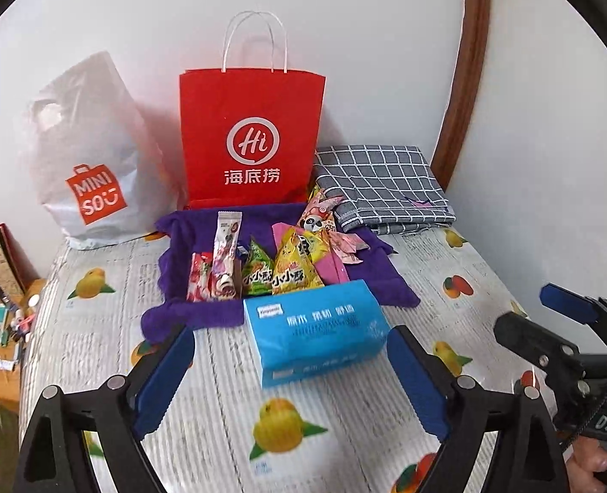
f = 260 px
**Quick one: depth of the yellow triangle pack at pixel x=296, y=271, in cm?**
The yellow triangle pack at pixel x=296, y=271 sits about 32.2 cm away.

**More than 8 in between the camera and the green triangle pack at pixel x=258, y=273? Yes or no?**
yes

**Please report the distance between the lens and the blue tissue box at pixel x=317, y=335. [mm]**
261 mm, roughly.

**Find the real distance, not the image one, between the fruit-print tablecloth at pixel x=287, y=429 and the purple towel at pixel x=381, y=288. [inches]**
Just about 9.0 in.

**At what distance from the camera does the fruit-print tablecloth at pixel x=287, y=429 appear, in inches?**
Roughly 8.9 in.

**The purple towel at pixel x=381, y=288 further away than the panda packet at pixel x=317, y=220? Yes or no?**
no

